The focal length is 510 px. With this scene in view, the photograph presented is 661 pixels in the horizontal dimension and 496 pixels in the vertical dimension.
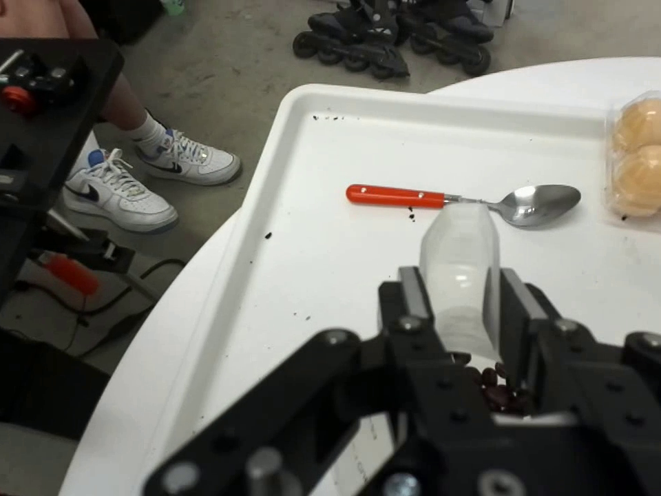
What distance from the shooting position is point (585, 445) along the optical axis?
0.089m

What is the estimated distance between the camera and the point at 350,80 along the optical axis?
5.202 ft

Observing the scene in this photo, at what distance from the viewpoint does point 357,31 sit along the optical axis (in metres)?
1.555

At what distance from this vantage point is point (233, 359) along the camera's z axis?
39.5 centimetres

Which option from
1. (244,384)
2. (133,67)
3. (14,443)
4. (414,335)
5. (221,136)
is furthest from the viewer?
(133,67)

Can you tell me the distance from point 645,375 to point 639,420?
0.033 m

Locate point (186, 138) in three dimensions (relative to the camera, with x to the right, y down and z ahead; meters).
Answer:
(-0.388, -0.297, 1.399)

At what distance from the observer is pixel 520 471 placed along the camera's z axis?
72 mm

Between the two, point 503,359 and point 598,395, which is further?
point 503,359

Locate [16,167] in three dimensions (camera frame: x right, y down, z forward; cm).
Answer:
(-24.8, -6.4, 41.6)

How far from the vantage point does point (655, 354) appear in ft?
0.371

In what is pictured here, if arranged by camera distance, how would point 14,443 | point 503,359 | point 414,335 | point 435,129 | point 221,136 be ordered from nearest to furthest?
point 414,335 < point 503,359 < point 435,129 < point 14,443 < point 221,136

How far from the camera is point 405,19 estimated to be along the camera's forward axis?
1.557m

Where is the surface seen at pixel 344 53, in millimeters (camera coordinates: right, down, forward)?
(45, -603, 1566)

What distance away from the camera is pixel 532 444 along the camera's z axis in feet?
0.289

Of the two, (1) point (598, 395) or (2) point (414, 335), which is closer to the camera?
(1) point (598, 395)

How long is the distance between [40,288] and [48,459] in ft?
1.459

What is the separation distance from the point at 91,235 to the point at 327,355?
37.1cm

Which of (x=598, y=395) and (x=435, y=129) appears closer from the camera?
(x=598, y=395)

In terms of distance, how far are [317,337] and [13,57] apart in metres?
0.468

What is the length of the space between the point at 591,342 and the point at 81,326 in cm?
135.7

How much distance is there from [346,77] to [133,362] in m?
1.360

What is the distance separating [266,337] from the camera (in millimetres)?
400
